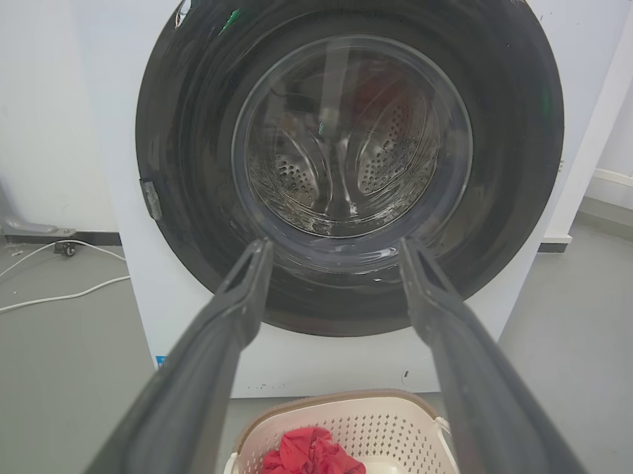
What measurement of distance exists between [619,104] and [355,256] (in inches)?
43.17

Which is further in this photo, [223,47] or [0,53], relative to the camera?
[0,53]

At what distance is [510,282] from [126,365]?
0.773 m

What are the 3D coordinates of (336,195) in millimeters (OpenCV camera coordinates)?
(29, -61, 476)

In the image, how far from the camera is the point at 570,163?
0.405 meters

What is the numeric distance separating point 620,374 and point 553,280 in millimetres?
372

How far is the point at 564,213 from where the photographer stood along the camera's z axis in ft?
3.602

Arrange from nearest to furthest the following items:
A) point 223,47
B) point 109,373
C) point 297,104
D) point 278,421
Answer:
point 223,47 < point 297,104 < point 278,421 < point 109,373

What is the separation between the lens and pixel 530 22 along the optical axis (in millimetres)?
287

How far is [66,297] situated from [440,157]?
0.992 m

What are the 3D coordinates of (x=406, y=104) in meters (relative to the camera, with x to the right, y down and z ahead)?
(0.112, -0.167, 0.395)

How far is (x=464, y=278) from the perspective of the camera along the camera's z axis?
0.444 m

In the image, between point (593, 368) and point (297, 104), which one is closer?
point (297, 104)

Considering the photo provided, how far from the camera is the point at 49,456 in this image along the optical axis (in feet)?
1.826

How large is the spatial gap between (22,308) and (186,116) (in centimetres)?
85.2

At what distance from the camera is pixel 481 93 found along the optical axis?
0.341 meters

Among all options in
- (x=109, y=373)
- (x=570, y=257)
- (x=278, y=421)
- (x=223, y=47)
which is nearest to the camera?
(x=223, y=47)

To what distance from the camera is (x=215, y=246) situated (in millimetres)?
428

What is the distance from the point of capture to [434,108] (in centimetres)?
38.7

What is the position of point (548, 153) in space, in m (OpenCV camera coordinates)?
(0.271, -0.098, 0.354)

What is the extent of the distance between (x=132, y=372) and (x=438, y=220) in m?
0.684

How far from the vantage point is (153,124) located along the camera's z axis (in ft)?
1.150

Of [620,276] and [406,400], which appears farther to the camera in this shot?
[620,276]
